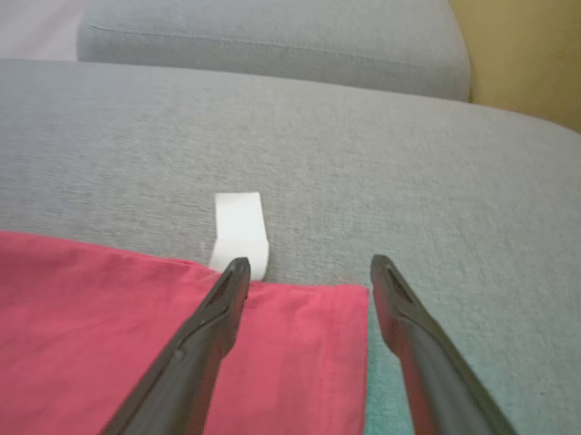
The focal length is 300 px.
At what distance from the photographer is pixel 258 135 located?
21.6 cm

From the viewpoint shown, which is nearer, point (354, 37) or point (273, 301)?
point (273, 301)

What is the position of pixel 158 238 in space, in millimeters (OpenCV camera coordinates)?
(-68, 11, 157)

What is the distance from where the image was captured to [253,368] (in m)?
0.120

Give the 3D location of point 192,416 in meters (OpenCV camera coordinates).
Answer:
(-0.020, 0.041, 0.059)

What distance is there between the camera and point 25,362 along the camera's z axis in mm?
112

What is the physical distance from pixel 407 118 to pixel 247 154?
0.467 feet

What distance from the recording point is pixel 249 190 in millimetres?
182

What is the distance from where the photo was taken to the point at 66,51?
96.0 cm

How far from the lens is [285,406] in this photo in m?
0.112

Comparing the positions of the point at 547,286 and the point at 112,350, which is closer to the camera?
the point at 112,350

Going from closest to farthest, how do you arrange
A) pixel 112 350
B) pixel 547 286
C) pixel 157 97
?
pixel 112 350
pixel 547 286
pixel 157 97

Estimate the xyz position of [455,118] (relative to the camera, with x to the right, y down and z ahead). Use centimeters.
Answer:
(14.7, -8.9, 26.5)

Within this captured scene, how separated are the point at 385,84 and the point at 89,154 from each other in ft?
1.132

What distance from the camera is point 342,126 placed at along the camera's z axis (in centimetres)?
23.4

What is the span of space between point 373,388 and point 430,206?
11.8cm

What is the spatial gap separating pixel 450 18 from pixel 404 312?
53.4 centimetres

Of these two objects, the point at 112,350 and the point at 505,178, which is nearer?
the point at 112,350

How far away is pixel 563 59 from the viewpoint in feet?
1.061

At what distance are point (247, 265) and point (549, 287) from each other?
17.9 cm

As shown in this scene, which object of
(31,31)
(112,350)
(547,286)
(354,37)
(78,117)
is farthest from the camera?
(31,31)

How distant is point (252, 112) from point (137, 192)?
106 mm

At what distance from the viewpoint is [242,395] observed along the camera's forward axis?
114 millimetres
